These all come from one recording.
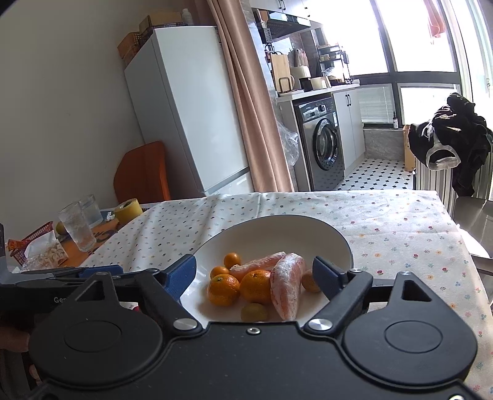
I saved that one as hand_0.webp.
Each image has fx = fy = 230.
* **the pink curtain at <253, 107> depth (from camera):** 1164 mm
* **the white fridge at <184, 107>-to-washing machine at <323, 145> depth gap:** 819 mm
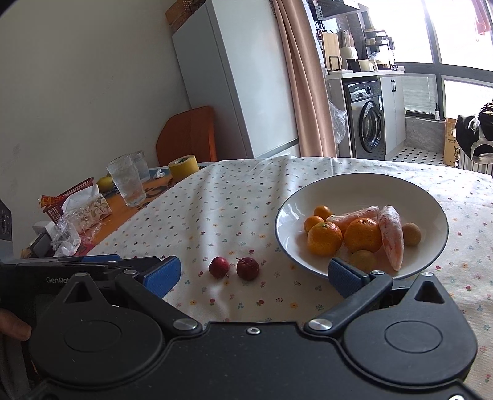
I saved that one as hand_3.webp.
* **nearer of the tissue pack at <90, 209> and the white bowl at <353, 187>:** the white bowl
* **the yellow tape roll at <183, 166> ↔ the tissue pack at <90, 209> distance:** 279 mm
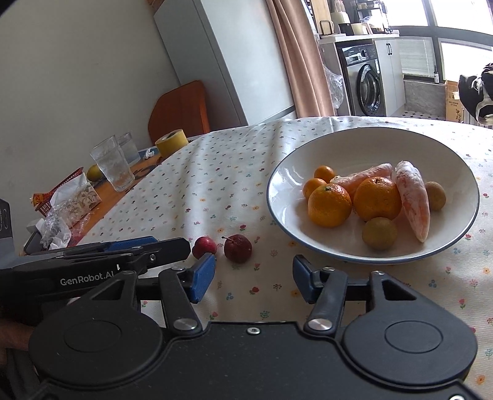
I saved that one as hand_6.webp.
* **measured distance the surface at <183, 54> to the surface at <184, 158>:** 916 mm
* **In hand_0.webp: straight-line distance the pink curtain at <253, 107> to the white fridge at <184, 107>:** 376 mm
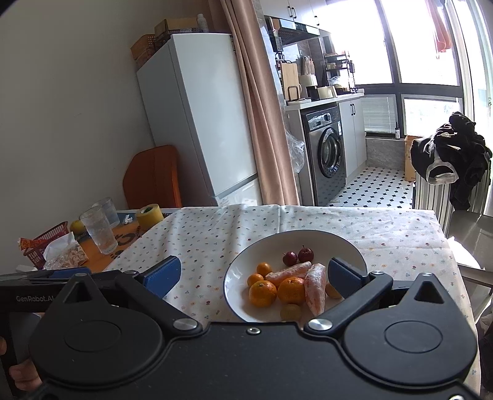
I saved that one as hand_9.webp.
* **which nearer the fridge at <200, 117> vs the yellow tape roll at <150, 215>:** the yellow tape roll
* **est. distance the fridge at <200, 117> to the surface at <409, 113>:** 2338 mm
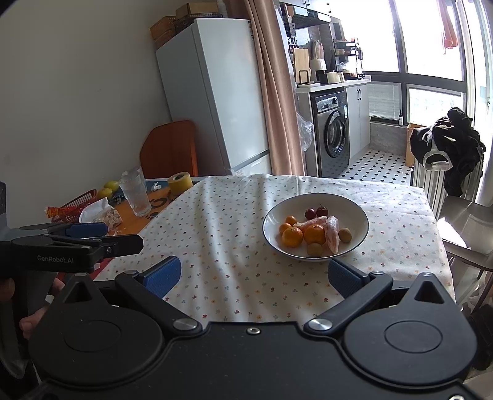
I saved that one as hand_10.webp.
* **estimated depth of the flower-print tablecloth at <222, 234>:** 510 mm
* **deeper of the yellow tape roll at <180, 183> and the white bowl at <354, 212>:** the yellow tape roll
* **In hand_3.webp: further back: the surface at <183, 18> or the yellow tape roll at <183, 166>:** the surface at <183, 18>
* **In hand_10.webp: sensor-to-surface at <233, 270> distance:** 409 mm
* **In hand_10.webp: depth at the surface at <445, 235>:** 687 mm
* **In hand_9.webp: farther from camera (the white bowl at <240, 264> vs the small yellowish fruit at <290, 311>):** the white bowl
